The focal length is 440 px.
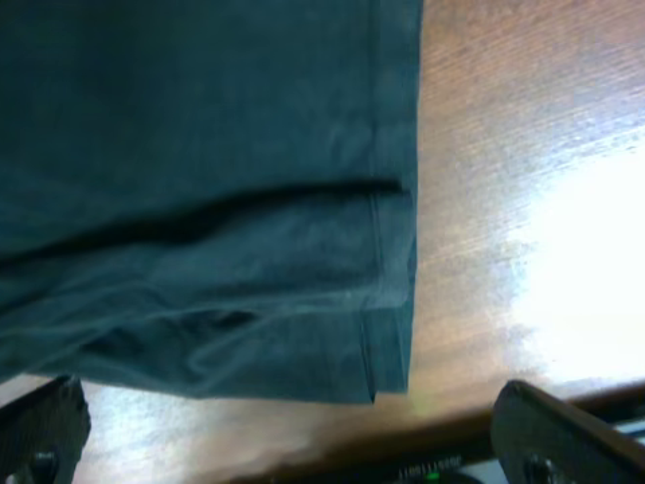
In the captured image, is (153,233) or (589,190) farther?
(153,233)

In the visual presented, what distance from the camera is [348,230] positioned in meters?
0.269

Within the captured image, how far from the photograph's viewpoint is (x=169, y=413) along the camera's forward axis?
1.100 ft

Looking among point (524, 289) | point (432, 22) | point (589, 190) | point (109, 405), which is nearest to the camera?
point (432, 22)

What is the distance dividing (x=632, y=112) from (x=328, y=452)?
29.6 cm

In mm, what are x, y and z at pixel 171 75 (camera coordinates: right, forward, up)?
(-88, 246, 96)

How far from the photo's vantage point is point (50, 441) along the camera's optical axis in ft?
0.252

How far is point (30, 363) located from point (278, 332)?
0.197 m

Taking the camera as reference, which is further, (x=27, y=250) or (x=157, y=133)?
(x=27, y=250)

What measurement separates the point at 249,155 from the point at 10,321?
0.220 metres

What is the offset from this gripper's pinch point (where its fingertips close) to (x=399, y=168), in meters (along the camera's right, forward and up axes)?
(0.052, 0.163, 0.077)

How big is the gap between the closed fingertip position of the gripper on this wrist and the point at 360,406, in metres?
0.242

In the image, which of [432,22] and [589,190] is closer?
[432,22]

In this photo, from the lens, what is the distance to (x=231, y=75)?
0.802 feet

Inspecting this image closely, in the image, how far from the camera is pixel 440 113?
24.5 cm

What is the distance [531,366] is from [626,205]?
0.116 metres

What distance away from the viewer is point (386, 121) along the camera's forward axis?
0.248 m

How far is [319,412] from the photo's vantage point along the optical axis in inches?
12.74

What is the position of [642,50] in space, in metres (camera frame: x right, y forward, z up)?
(0.160, 0.229, 0.096)

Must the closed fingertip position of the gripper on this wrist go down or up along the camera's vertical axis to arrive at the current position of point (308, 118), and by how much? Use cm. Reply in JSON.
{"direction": "up", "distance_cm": 10.5}

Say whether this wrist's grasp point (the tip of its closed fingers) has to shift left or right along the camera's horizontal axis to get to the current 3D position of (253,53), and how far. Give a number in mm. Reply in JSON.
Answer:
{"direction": "left", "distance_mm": 31}

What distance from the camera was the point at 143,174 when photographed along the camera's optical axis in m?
0.268

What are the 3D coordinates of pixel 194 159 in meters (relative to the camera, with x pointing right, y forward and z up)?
(-0.079, 0.263, 0.051)

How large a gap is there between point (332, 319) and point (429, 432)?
116mm

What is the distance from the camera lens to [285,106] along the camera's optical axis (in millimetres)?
249

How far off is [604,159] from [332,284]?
167mm

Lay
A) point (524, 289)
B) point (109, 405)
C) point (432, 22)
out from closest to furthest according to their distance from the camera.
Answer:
point (432, 22) < point (524, 289) < point (109, 405)
